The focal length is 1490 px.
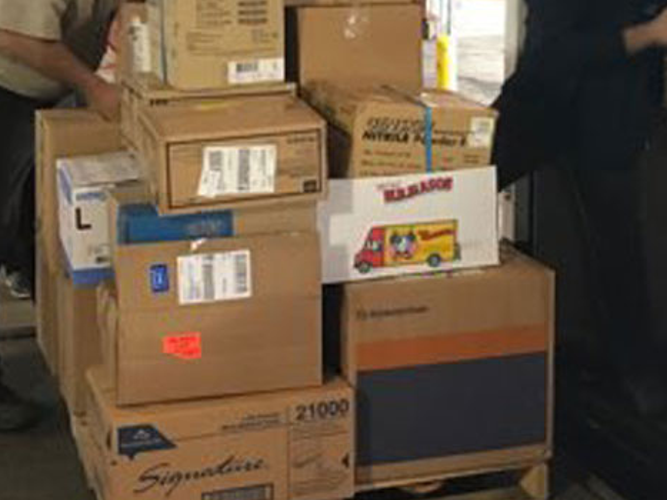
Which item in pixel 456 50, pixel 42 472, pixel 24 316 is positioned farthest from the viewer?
pixel 456 50

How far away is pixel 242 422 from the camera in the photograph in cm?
312

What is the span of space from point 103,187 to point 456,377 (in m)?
0.90

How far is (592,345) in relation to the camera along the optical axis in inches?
161

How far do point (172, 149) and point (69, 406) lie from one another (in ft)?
3.48

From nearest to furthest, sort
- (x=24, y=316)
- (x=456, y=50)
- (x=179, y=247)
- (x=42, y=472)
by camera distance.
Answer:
(x=179, y=247) < (x=42, y=472) < (x=24, y=316) < (x=456, y=50)

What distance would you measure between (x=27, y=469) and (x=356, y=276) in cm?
104

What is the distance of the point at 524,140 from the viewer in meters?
3.79

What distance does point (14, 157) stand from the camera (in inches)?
155

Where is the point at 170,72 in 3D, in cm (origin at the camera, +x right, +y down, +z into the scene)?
(-35, -38, 319)

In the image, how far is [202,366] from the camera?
3.11m

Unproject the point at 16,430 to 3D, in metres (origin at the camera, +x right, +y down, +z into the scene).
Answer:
(-0.82, 0.47, 3.92)

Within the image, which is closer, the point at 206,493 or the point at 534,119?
the point at 206,493

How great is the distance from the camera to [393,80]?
11.3 ft

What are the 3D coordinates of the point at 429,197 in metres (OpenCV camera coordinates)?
(0.21, -0.11, 3.25)

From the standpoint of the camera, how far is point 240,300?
308cm

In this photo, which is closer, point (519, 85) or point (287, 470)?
point (287, 470)

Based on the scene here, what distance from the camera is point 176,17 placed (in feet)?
10.3

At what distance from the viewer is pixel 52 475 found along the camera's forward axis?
3667 mm

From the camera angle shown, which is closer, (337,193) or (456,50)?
(337,193)

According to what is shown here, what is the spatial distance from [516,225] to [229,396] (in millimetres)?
1129

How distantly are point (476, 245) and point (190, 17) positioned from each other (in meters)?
0.80

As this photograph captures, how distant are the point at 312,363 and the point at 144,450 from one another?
40 centimetres
